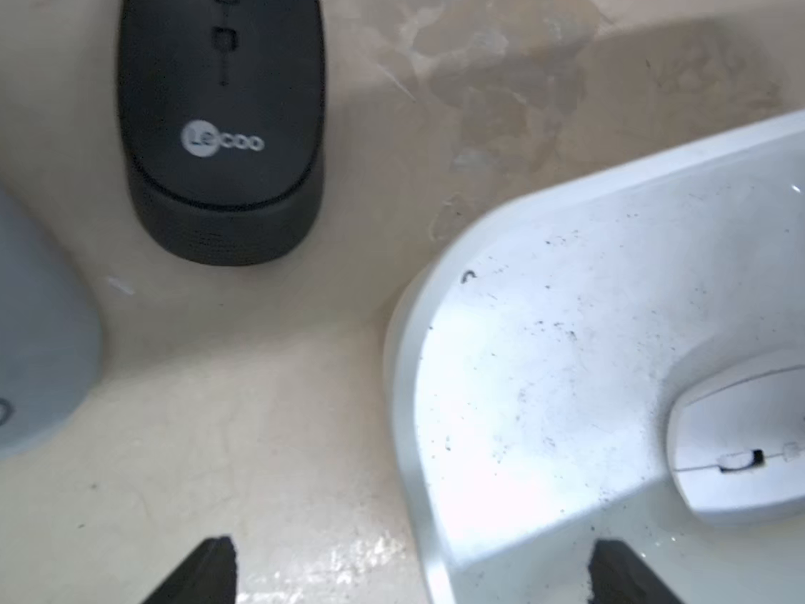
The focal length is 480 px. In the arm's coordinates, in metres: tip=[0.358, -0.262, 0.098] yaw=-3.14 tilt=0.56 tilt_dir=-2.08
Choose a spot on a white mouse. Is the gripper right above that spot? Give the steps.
White mouse: pixel (771, 430)
Spot straight below the gripper: (354, 448)
Gap right in the image ≈ 0.164 m
Gap up in the image ≈ 0.000 m
Image right, in the arm's axes = (cos(yaw), sin(yaw)) = (cos(-3.14), sin(-3.14)) = (-1.000, -0.002)
Image up, in the arm's axes = (-sin(yaw), cos(yaw)) = (0.002, -1.000)
Move = gap right × image right + gap up × image up = 0.164 × (-1.000, -0.002) + 0.000 × (0.002, -1.000) = (-0.164, 0.000) m
Target = tip + move = (0.358, -0.262) + (-0.164, 0.000) = (0.194, -0.262) m
Distance to move = √((-0.164)² + 0.000²) = 0.164 m
Lined up (within 0.02 m)? 0.164 ≥ 0.02, so no
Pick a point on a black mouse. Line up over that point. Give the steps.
Black mouse: pixel (223, 37)
Spot straight below the gripper: (354, 448)
Gap right in the image ≈ -0.041 m
Gap up in the image ≈ 0.119 m
Image right, in the arm's axes = (cos(yaw), sin(yaw)) = (cos(-3.14), sin(-3.14)) = (-1.000, -0.002)
Image up, in the arm's axes = (-sin(yaw), cos(yaw)) = (0.002, -1.000)
Move = gap right × image right + gap up × image up = -0.041 × (-1.000, -0.002) + 0.119 × (0.002, -1.000) = (0.041, -0.119) m
Target = tip + move = (0.358, -0.262) + (0.041, -0.119) = (0.399, -0.381) m
Distance to move = √(0.041² + (-0.119)²) = 0.126 m
Lined up to begin with (within 0.02 m)? 0.126 ≥ 0.02, so no
